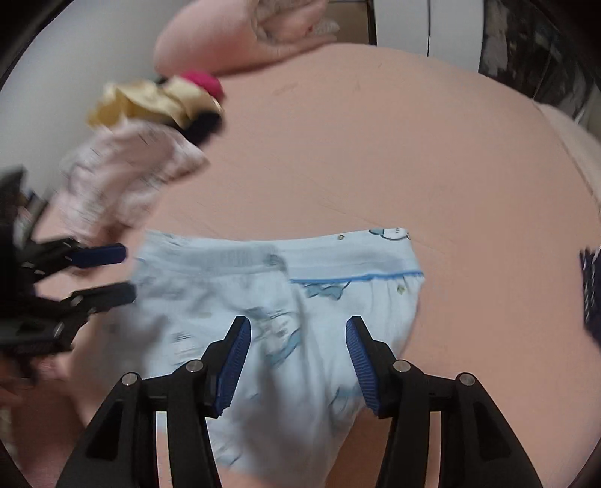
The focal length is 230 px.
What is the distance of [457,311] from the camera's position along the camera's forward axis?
0.116m

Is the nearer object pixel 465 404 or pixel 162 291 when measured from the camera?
pixel 465 404

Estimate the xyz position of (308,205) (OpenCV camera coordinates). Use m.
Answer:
(0.005, -0.039, 0.173)

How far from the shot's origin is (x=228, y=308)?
14.2 cm

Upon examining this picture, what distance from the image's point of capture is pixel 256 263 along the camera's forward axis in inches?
6.02

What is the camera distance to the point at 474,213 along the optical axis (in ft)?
0.481

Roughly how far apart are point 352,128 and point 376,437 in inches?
10.69

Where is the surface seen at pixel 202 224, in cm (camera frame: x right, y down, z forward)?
(-8.4, -2.8, 18.3)

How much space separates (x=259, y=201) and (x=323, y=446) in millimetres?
179

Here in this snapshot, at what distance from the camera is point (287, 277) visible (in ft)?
0.475

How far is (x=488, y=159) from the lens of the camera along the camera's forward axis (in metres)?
0.175

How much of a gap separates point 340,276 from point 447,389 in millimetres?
91

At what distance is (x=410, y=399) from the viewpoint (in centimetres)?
5.6

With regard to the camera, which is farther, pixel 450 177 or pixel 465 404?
pixel 450 177

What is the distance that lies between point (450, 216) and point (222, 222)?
181 millimetres

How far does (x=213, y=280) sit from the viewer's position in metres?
0.153

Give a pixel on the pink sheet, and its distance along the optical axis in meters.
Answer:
(376,149), 0.197 meters
